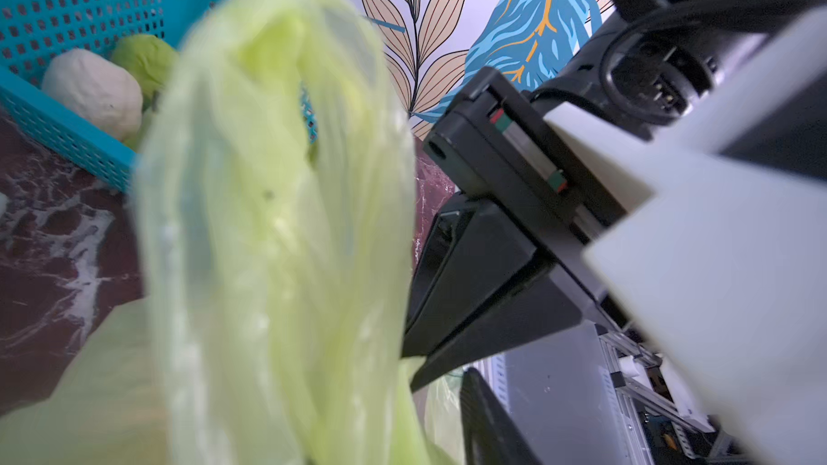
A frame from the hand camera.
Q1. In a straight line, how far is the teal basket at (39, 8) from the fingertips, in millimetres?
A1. roughly 397 millimetres

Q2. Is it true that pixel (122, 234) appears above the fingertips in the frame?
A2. yes

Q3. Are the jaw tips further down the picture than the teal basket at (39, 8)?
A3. yes

